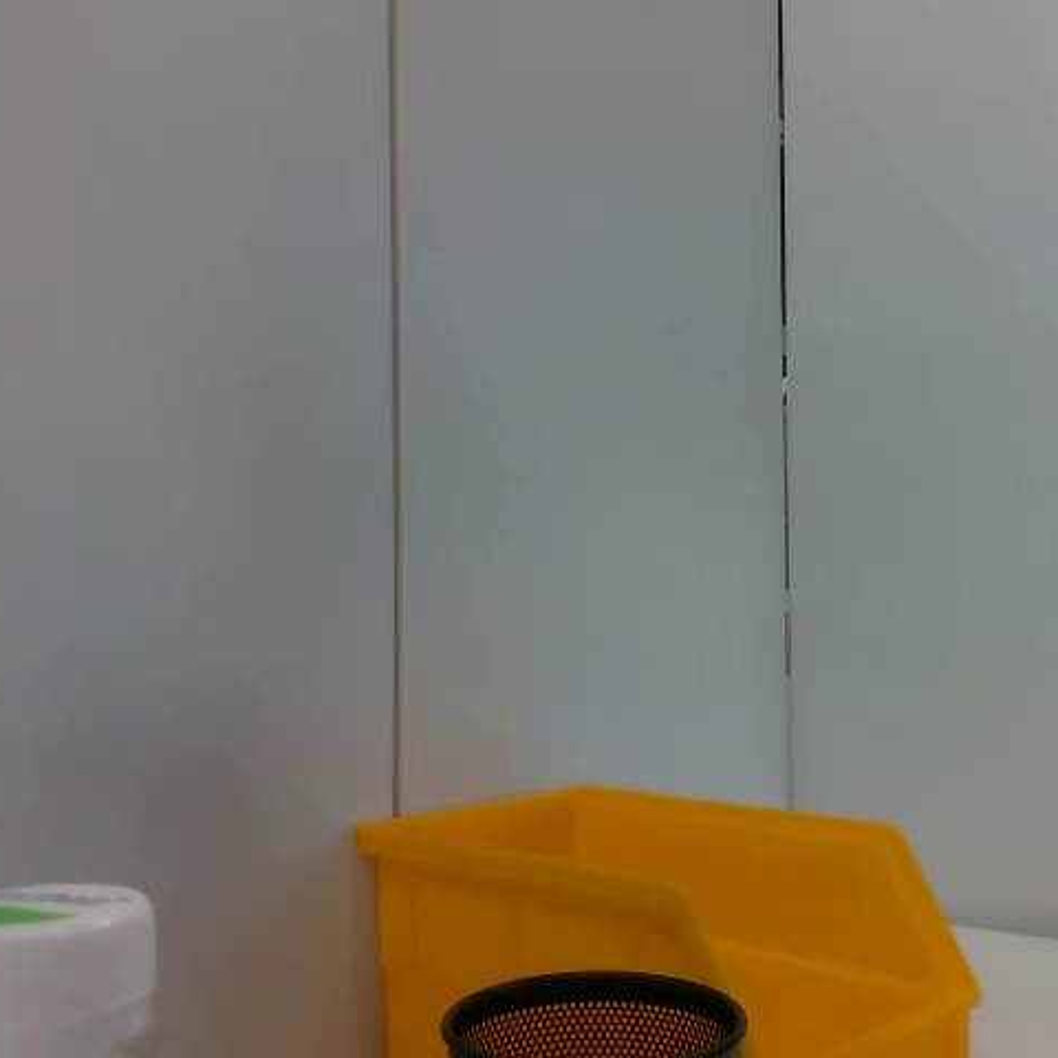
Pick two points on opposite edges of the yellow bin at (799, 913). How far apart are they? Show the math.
Actual size ≈ 23.0 cm
Opposite edges: (380, 923), (946, 923)
Size in pixels = 946 - 380 = 566 px
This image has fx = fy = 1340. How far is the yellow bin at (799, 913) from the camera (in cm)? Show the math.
Distance = focal length × actual size / size in pixels = 1340 × 23.0 / 566 = 54.5 cm
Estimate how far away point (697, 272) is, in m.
0.839
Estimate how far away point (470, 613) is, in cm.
64.0
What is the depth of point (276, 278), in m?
0.541
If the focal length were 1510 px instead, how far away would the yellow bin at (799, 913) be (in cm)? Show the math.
Distance = focal length × actual size / size in pixels = 1510 × 23.0 / 566 = 61.4 cm
